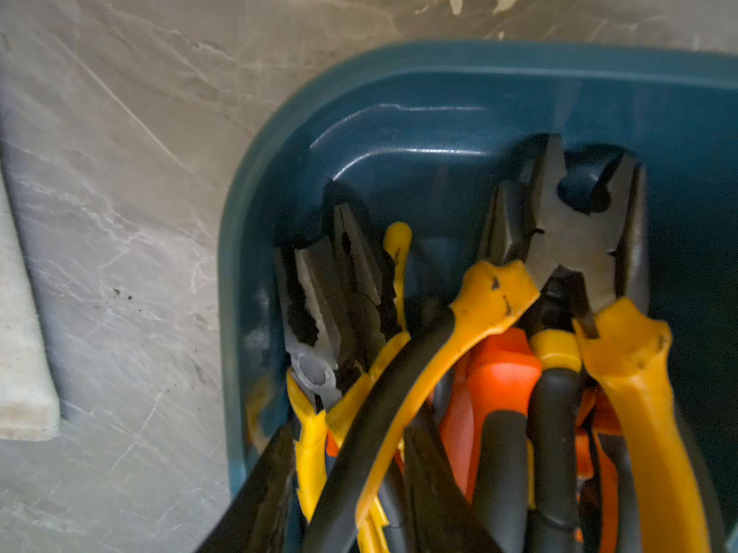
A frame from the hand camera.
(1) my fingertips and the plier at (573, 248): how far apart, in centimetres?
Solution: I'd put it at 9.6 centimeters.
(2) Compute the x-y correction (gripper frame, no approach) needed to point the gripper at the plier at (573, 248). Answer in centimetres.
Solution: Move the gripper 7.8 centimeters right and 4.6 centimeters up.
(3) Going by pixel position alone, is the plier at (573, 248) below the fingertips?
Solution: No.
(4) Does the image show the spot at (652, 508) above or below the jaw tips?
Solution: The spot at (652, 508) appears below the jaw tips in the image.
